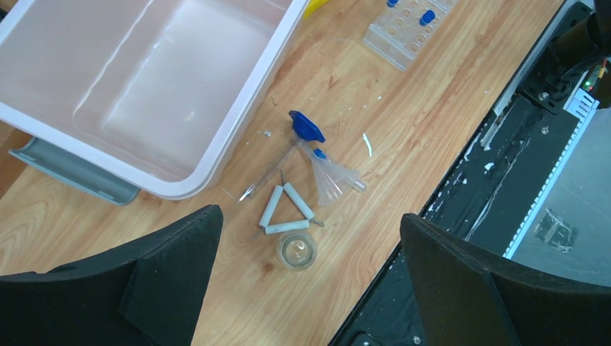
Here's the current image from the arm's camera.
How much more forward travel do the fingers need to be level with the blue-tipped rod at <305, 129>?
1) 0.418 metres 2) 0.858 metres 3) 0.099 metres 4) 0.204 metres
4

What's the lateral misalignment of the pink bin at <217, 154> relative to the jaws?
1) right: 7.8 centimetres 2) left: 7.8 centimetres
2

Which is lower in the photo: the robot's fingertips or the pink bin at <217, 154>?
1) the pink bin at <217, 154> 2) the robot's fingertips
2

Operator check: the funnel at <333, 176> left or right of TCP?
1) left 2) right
2

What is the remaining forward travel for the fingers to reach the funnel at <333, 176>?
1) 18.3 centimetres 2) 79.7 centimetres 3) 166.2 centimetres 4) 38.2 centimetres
1

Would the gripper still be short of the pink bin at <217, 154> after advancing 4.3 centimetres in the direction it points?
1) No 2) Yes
2

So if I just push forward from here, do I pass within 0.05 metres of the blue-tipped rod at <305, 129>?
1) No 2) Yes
1

